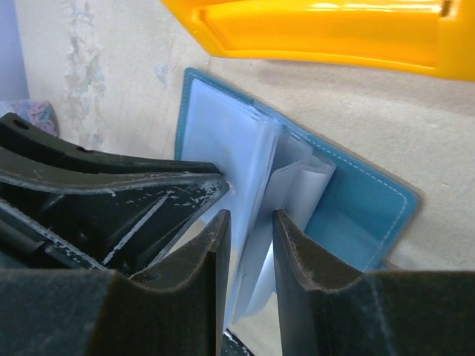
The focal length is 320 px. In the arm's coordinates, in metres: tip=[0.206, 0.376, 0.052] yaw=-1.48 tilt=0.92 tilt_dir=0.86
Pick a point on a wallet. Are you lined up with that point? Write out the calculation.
Wallet: pixel (289, 172)
Where the gripper would land, going straight down: (269, 208)
Gap right in the image ~ 0.005 m
Gap up in the image ~ 0.017 m
Image right, in the arm's axes = (cos(yaw), sin(yaw)) = (cos(-1.48), sin(-1.48)) = (0.091, -0.996)
Image up, in the arm's axes = (-sin(yaw), cos(yaw)) = (0.996, 0.091)
Move = gap right * image right + gap up * image up = 0.005 * (0.091, -0.996) + 0.017 * (0.996, 0.091) = (0.017, -0.003) m
Target = tip + move = (0.206, 0.376) + (0.017, -0.003) = (0.223, 0.373) m
Length of the move = sqrt(0.017**2 + (-0.003)**2) = 0.017 m
Lined up (within 0.02 m)? 0.017 < 0.02, so yes
